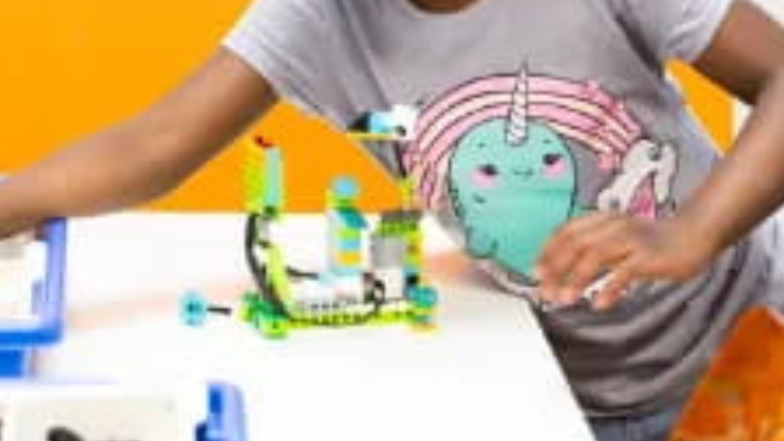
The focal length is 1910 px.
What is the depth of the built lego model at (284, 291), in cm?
138.7
